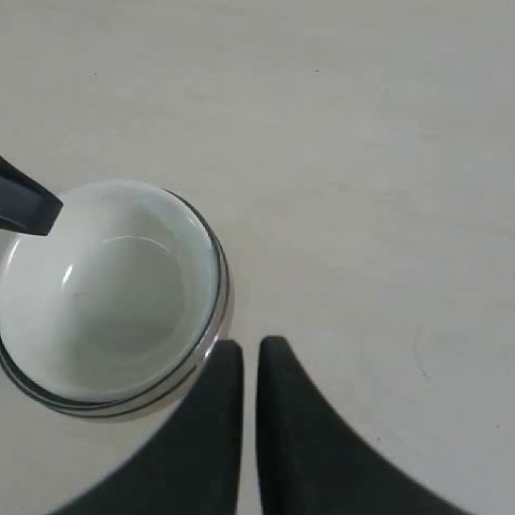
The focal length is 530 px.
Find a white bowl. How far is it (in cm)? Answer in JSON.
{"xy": [107, 300], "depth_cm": 37.1}
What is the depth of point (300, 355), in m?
0.351
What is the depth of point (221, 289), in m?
0.297
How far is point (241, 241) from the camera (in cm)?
40.1
